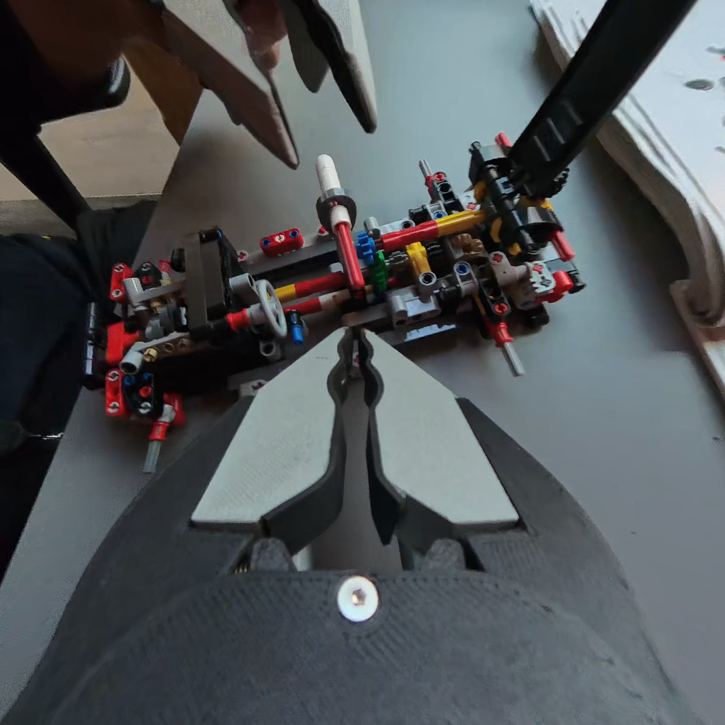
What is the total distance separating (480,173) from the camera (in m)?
0.149

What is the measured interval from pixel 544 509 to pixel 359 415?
0.342 feet

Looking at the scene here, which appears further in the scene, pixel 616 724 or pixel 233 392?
pixel 233 392

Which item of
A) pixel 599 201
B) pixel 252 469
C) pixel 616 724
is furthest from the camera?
pixel 599 201

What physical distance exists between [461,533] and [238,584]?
0.039m

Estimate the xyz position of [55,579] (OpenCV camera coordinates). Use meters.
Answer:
(-0.143, 0.100, 0.153)

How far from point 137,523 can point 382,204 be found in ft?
0.664

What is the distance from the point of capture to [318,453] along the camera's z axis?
0.078 meters

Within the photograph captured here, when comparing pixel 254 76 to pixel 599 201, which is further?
pixel 599 201

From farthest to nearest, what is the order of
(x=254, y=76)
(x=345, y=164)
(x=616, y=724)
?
(x=345, y=164)
(x=254, y=76)
(x=616, y=724)

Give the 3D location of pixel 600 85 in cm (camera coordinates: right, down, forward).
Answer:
(7.1, -8.3, 10.4)

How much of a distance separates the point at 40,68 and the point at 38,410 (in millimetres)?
256

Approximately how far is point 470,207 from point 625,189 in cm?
9.7

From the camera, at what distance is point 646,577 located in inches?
5.05

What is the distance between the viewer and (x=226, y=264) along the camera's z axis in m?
0.150

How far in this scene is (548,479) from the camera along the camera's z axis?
0.073 metres

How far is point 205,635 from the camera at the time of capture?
4.5 cm

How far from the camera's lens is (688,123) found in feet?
0.574

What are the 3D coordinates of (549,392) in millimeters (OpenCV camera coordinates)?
(85, 14, 157)

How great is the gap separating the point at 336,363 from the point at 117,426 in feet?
0.473

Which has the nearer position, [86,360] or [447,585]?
[447,585]

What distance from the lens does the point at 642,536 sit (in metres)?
0.133

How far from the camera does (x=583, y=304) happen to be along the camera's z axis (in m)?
0.170
